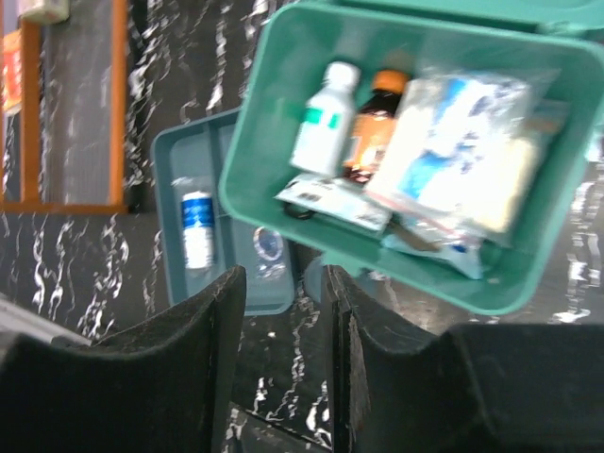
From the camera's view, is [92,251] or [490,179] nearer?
[490,179]

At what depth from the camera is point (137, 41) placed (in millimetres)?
469

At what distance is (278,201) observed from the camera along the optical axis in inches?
13.52

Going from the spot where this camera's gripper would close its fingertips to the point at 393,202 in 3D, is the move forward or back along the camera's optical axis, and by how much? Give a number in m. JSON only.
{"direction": "forward", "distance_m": 0.135}

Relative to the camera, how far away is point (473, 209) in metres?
0.258

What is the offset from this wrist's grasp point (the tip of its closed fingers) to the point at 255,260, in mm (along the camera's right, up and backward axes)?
(-44, -16, -259)

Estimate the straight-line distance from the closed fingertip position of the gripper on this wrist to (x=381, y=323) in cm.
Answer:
7.0

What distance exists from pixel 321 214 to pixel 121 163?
27.6 cm

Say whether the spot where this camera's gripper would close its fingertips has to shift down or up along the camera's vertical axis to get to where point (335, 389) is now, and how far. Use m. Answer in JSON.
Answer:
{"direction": "down", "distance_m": 0.027}

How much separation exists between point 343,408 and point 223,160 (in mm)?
371

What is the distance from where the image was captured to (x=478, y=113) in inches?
9.49

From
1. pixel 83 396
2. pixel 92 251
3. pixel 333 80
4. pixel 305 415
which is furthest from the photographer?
pixel 92 251

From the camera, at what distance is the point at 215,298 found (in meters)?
0.102

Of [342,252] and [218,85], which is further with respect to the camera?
[218,85]

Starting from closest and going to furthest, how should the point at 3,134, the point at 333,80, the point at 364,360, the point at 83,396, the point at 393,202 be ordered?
the point at 83,396, the point at 364,360, the point at 393,202, the point at 333,80, the point at 3,134

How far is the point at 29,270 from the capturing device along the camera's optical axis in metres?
0.563

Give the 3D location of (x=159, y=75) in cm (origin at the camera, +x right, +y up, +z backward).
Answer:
(-17.7, 19.2, -45.6)

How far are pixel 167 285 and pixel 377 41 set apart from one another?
360 mm

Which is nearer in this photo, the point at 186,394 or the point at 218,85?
the point at 186,394

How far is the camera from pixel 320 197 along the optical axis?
1.097 ft

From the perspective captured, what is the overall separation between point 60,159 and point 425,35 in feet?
1.678

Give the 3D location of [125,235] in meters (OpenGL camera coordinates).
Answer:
(-0.233, -0.007, -0.486)

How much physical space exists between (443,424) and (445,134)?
0.244 metres

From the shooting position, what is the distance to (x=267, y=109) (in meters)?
0.293

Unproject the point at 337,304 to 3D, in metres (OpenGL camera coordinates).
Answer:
(0.009, -0.020, -0.101)

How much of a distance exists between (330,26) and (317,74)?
2.59 inches

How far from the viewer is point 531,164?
25.4 cm
